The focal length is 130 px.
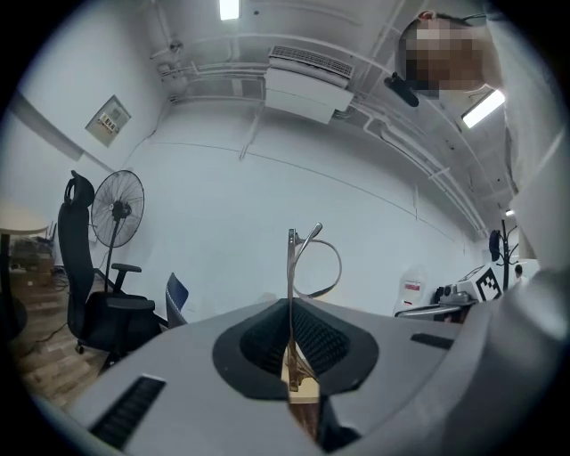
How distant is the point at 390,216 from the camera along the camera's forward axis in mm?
1475

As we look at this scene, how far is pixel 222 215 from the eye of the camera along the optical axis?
4.009 ft

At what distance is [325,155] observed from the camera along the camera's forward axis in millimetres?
1512

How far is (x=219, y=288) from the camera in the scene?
3.615 ft

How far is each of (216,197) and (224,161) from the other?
0.440m

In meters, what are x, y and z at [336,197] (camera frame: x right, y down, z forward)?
(0.536, -0.353, 1.410)

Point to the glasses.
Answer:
(306,261)

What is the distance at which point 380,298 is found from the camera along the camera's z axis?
1.268m

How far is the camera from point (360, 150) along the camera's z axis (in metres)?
1.619

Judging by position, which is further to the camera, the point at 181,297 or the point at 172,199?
the point at 172,199

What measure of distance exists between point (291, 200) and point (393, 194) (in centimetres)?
145.2

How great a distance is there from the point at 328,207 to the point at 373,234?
2.084 feet

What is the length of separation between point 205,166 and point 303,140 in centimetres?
122.2

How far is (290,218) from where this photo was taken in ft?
4.265

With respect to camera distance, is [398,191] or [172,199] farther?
[398,191]

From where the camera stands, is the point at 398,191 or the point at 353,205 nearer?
the point at 353,205

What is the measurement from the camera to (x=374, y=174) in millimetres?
1567

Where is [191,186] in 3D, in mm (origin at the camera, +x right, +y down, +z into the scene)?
(-1026, -459, 1229)
